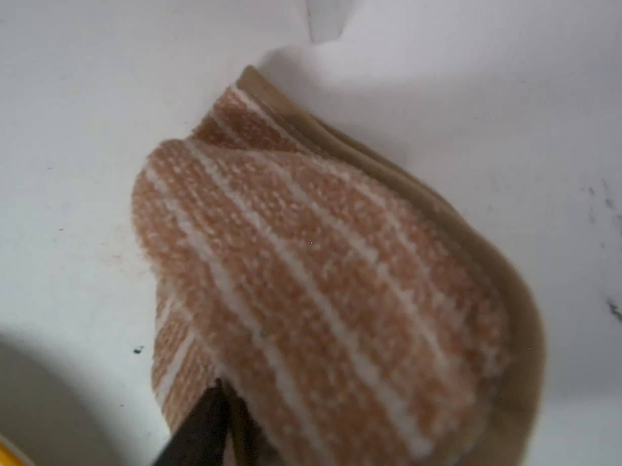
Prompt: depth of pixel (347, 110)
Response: Maybe 13.2 centimeters.

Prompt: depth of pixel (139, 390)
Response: Maybe 13.7 centimeters.

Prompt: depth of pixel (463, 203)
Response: Maybe 12.9 centimeters.

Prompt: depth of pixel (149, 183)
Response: Maybe 10.7 centimeters.

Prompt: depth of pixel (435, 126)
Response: Maybe 13.0 centimeters.

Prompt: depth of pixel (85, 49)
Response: Maybe 14.0 centimeters.

